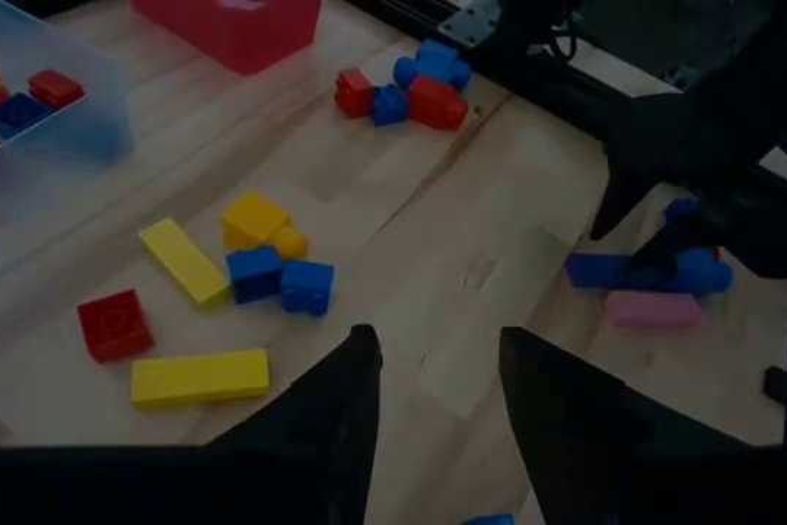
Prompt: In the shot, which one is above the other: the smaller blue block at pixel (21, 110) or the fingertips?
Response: In the shot, the smaller blue block at pixel (21, 110) is above the fingertips.

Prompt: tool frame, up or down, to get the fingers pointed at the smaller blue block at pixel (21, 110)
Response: In the tool frame, pointing straight at the smaller blue block at pixel (21, 110) requires the gripper to move up.

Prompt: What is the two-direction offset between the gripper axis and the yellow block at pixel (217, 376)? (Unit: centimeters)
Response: To line the gripper up with the yellow block at pixel (217, 376) in its own frame, it should move 11.7 cm to the left and 9.8 cm down.

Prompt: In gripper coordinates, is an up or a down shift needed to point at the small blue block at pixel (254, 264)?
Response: To aim directly at the small blue block at pixel (254, 264), the end effector must shift, in its own frame, down.

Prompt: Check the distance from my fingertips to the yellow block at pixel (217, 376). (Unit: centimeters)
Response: It's 20.6 cm.

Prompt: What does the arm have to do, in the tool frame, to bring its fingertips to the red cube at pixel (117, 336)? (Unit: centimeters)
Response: Using the gripper's own axes, the move from the fingertips to the red cube at pixel (117, 336) is 17.5 cm to the left, 7.5 cm down and 14.3 cm forward.

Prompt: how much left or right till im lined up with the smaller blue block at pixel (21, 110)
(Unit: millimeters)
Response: About 290 mm to the left.

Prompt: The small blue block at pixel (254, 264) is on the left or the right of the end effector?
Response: Left, as far as I can tell.

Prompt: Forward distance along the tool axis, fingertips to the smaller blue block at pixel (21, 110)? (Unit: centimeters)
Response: 26.3 cm ahead.

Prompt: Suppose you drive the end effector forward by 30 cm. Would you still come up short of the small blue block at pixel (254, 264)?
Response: no

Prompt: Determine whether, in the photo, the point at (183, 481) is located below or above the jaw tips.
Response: In the photo, the point at (183, 481) is below the jaw tips.

